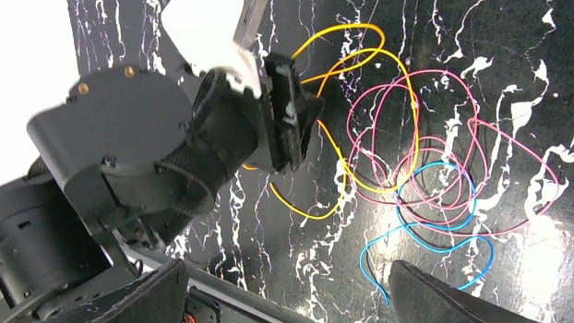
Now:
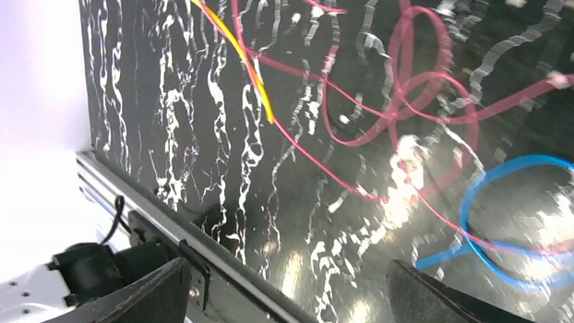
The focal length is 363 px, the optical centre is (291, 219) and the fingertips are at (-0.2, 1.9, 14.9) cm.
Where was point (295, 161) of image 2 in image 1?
[269, 196]
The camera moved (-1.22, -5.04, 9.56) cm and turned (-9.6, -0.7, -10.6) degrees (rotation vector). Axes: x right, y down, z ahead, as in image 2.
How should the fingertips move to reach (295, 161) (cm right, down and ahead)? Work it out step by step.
In image 1: (269, 196)
Lens distortion: small
With the camera's turn undone = (269, 196) rotated by (9.6, 0.7, 10.6) degrees = (283, 131)
Shift in y = 131 - 161 = -30 px
Pixels from centre = 131 - 219 = -88 px
Depth = (focal length × move down - pixels from centre × move ahead) / shift = (363 × (-5.04) - (-88) × 9.56) / (-30) = (-1829.52 - (-841.28)) / (-30) = -988.24 / (-30) = 32.9 cm
Right of the camera = (x - centre x) × depth / focal length = (295 - 291) × 32.9 / 363 = 0.4 cm
Down from the camera = (y - centre y) × depth / focal length = (161 - 219) × 32.9 / 363 = -5.3 cm
Offset = (right, down, depth) - fingertips = (0.4, -5.3, 32.9) - (-0.2, 1.9, 14.9) = (0.6, -7.2, 18.0) cm
Between the fingers? no
